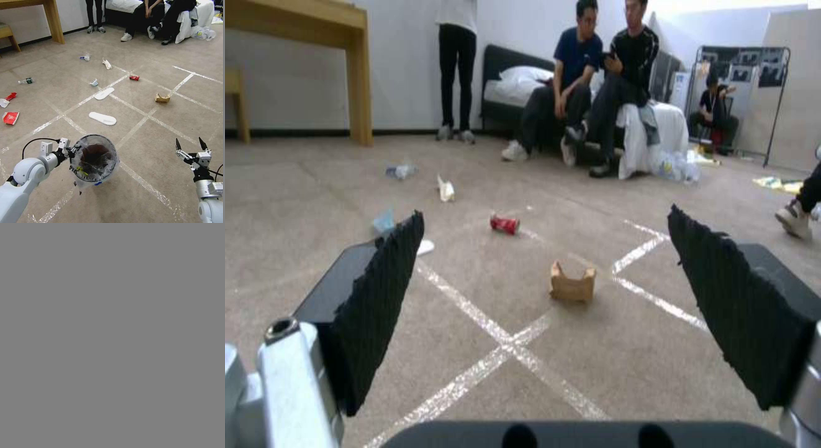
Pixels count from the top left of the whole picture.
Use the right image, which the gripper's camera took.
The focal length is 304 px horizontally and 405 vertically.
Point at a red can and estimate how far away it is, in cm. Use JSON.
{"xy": [504, 223], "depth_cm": 136.7}
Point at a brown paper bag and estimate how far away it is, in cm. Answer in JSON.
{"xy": [573, 283], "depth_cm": 95.7}
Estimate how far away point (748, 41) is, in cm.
515.8
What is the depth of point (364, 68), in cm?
238.4
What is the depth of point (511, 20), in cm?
389.8
